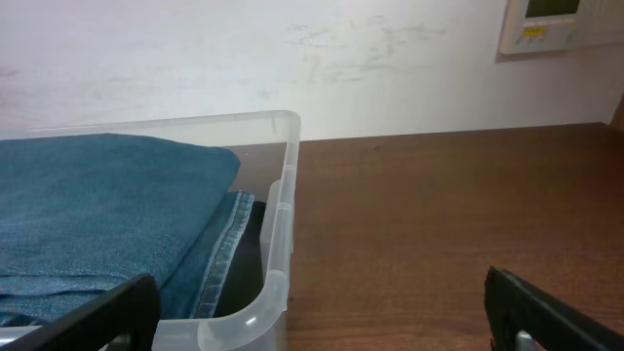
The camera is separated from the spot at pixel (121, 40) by 54.1 centimeters.
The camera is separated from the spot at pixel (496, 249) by 34.0 centimeters.
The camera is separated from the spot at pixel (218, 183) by 28.4 centimeters.
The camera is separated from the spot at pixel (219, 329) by 13.6 centimeters.
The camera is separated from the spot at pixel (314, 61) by 56.1 centimeters.
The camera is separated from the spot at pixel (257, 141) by 37.4 centimeters.
